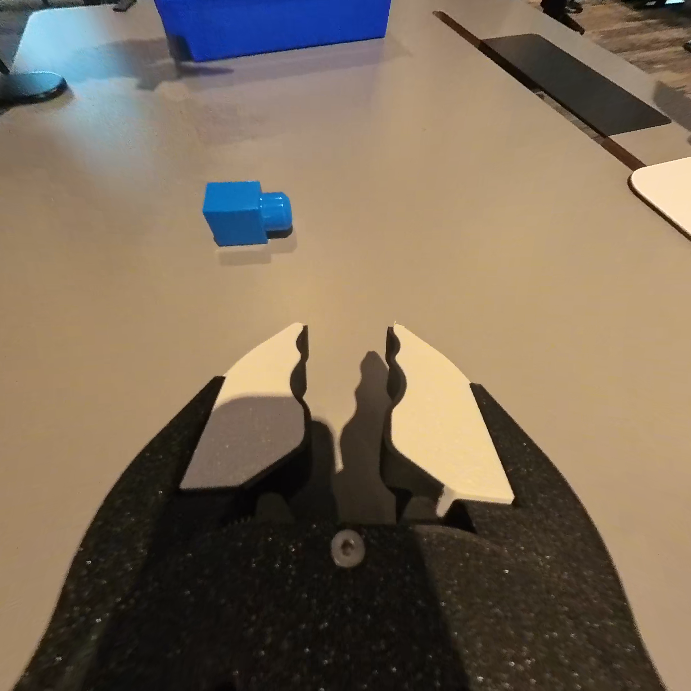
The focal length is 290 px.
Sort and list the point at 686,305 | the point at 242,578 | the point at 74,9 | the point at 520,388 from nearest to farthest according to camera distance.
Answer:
the point at 242,578, the point at 520,388, the point at 686,305, the point at 74,9

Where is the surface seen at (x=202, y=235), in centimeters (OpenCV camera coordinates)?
(-11.3, -8.7, 23.0)

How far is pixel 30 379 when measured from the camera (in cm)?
17.2

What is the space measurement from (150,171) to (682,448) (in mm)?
439

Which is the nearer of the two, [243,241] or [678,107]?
[243,241]

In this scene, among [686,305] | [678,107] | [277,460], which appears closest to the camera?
[277,460]

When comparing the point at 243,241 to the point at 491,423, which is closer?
the point at 491,423

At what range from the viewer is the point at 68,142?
28.3 centimetres

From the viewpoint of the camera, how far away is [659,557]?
139 mm

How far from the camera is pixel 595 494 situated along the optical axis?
0.151 m

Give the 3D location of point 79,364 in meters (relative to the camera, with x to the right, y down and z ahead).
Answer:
(-0.163, 0.012, 0.177)

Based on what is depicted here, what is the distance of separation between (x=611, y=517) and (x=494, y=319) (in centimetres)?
12.2

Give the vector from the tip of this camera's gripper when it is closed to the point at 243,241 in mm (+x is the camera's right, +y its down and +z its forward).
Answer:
(-78, -69, 79)

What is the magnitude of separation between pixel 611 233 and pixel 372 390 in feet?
0.806

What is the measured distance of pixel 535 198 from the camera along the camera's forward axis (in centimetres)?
25.8

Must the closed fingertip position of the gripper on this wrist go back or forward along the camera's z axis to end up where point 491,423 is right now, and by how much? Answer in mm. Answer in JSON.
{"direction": "back", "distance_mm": 66}

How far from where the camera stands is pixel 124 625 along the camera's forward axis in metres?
0.040

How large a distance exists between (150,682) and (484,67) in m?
0.566

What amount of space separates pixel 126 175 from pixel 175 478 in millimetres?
314

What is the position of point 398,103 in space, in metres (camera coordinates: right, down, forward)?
(0.060, -0.276, 0.331)

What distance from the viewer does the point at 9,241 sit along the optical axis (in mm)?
222

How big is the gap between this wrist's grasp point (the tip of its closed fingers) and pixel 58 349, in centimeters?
18.4

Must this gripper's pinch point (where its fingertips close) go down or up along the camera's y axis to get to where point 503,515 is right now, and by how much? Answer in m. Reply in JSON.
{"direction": "down", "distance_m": 0.044}

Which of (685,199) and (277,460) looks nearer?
(277,460)

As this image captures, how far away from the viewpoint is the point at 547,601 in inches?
1.69

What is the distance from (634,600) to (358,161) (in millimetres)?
348

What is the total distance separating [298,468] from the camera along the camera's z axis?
0.073 meters
